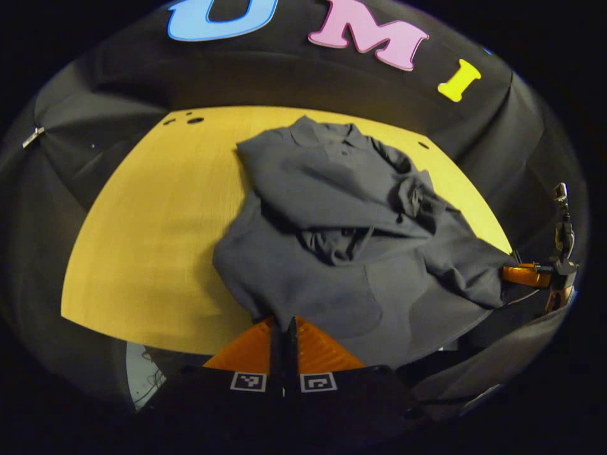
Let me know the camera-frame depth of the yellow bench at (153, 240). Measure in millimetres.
232
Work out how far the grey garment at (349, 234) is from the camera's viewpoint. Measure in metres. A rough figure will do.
0.26
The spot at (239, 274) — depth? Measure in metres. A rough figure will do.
0.19
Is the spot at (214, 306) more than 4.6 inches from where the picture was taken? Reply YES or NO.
YES
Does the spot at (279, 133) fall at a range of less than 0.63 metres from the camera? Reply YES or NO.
YES
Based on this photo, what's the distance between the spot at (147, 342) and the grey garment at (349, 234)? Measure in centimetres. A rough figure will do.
30
